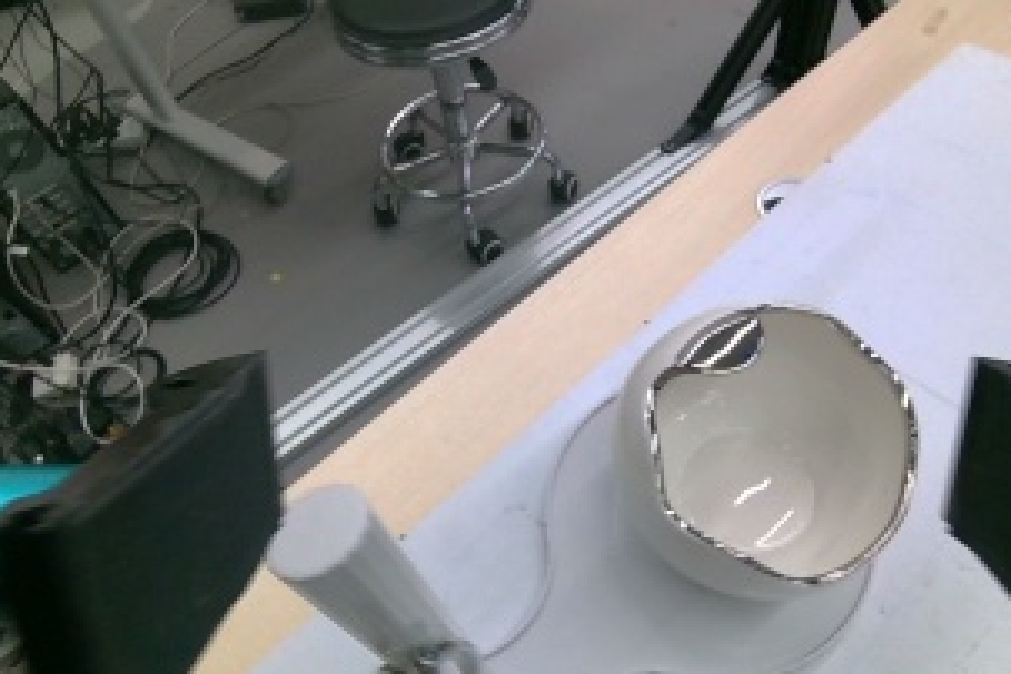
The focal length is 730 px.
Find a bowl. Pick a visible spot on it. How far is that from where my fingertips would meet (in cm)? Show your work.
Where the fingertips would meet: at (602, 395), depth ≈ 11.4 cm
Bowl: at (762, 428), depth ≈ 37.7 cm
Forward = object depth - fingertip depth = 37.7 - 11.4 = 26.3 cm
Right of the fingertips ≈ 10.5 cm
Down from the fingertips ≈ 3.5 cm
Total distance = √(forward² + right² + down²) = √(26.3² + 10.5² + 3.5²) = 28.5 cm
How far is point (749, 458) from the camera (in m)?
0.384
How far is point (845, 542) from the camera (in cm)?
32.3
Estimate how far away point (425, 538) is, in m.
0.394
